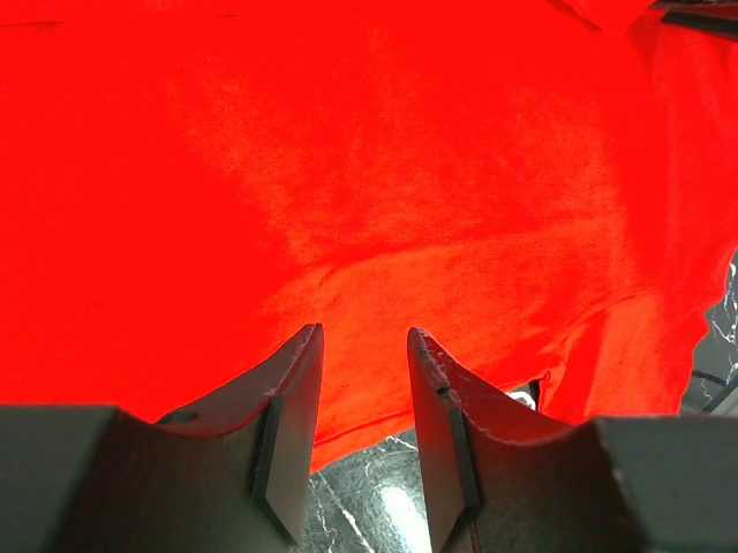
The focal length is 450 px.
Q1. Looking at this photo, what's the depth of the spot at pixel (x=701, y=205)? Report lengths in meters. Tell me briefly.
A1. Around 0.341 m.

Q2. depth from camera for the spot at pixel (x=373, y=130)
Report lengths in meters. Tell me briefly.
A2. Roughly 0.231 m.

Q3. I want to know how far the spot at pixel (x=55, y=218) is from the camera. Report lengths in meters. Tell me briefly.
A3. Somewhere near 0.179 m.

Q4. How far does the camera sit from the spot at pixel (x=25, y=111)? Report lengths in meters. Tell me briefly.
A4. I'd estimate 0.171 m.

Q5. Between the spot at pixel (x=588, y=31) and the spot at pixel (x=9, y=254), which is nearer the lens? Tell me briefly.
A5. The spot at pixel (x=9, y=254) is in front.

